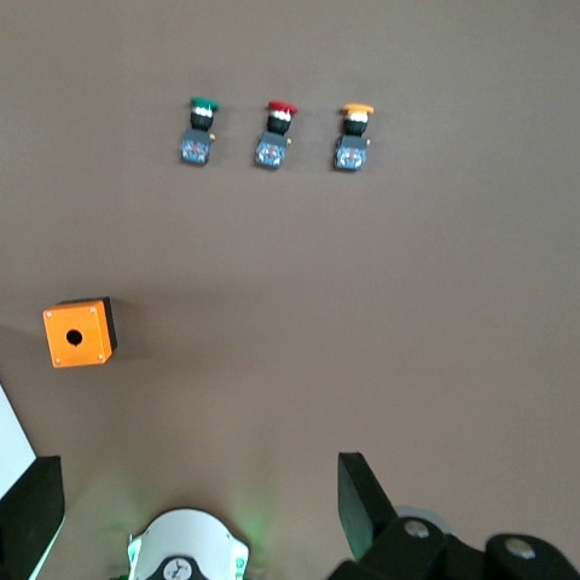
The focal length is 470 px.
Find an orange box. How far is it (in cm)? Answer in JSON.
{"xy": [79, 325], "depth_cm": 60.6}
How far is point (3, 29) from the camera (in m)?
0.593
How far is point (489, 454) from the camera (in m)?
0.691
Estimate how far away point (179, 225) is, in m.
0.637
